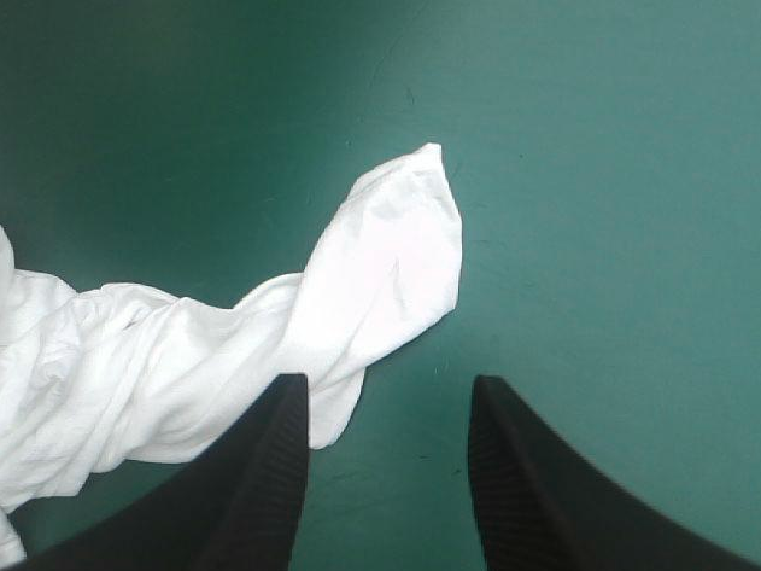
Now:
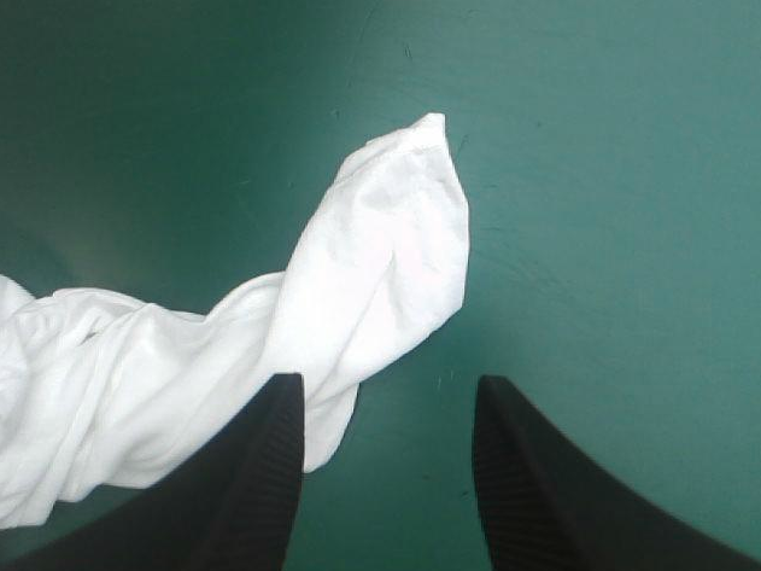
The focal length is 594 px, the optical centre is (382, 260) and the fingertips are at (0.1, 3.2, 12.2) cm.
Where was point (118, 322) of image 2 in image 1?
[157, 312]
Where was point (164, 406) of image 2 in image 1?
[197, 380]
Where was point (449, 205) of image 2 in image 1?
[445, 219]
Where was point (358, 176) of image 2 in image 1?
[368, 192]
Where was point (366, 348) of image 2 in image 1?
[372, 335]
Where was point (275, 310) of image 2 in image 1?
[294, 304]
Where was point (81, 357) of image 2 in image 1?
[124, 340]
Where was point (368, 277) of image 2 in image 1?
[375, 276]
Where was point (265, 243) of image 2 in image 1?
[287, 249]
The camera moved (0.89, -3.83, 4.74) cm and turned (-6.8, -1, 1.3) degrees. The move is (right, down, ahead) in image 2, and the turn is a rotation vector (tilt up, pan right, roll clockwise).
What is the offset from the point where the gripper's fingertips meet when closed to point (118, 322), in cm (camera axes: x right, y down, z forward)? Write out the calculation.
Same point in image 1: (157, 312)
Lens distortion: small
With the camera's turn undone = (157, 312) rotated by (6.8, 1, -1.3) degrees = (170, 246)
Disparity in y = 246 - 322 = -76 px
Pixels from centre = 246 - 260 = -14 px
Depth = (focal length * move down - pixels from centre * move ahead) / disparity = (594 * (-3.83) - (-14) * 4.74) / (-76) = (-2275.02 - (-66.36)) / (-76) = -2208.66 / (-76) = 29.1 cm
Right of the camera = (x - centre x) * depth / focal length = (118 - 382) * 29.1 / 594 = -12.9 cm
Down from the camera = (y - centre y) * depth / focal length = (322 - 260) * 29.1 / 594 = 3.0 cm
Offset = (right, down, depth) - fingertips = (-12.9, 3.0, 29.1) - (0.1, 3.2, 12.2) = (-13.0, -0.2, 16.9) cm
Between the fingers? no
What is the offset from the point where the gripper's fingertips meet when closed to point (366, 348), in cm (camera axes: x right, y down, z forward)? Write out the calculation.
Same point in image 1: (372, 335)
Lens distortion: small
With the camera's turn undone = (372, 335) rotated by (6.8, 1, -1.3) degrees = (383, 264)
Disparity in y = 264 - 348 = -84 px
Pixels from centre = 264 - 260 = 4 px
Depth = (focal length * move down - pixels from centre * move ahead) / disparity = (594 * (-3.83) - 4 * 4.74) / (-84) = (-2275.02 - 18.96) / (-84) = -2293.98 / (-84) = 27.3 cm
Right of the camera = (x - centre x) * depth / focal length = (366 - 382) * 27.3 / 594 = -0.7 cm
Down from the camera = (y - centre y) * depth / focal length = (348 - 260) * 27.3 / 594 = 4.0 cm
Offset = (right, down, depth) - fingertips = (-0.7, 4.0, 27.3) - (0.1, 3.2, 12.2) = (-0.8, 0.8, 15.1) cm
Between the fingers? no
